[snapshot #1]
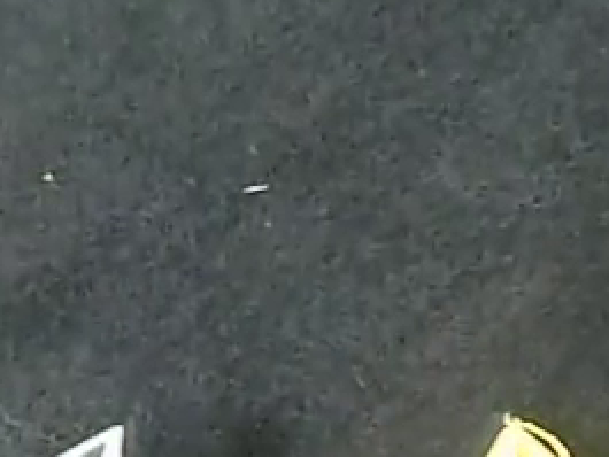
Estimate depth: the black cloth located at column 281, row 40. about 142 mm
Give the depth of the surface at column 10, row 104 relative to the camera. about 138 mm
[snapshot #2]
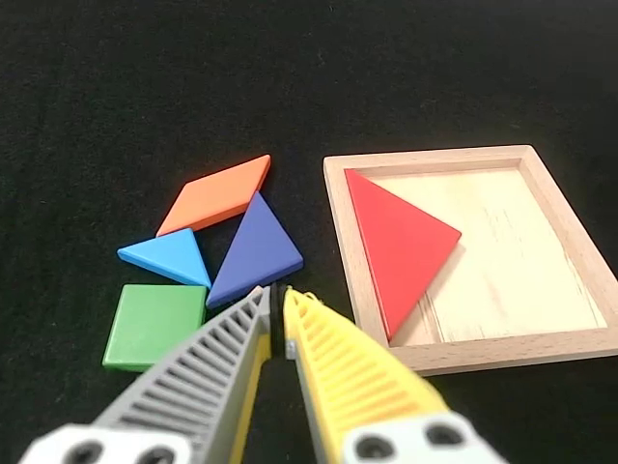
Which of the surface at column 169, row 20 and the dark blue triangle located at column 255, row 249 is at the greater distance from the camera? the surface at column 169, row 20
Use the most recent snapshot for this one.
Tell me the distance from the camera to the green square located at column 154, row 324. about 171 mm
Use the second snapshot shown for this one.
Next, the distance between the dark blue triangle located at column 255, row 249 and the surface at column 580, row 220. about 167 mm
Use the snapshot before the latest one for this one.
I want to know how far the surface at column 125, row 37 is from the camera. about 140 mm
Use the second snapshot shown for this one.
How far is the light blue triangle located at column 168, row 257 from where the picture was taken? about 190 mm
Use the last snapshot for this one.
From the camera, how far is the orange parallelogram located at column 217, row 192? about 213 mm
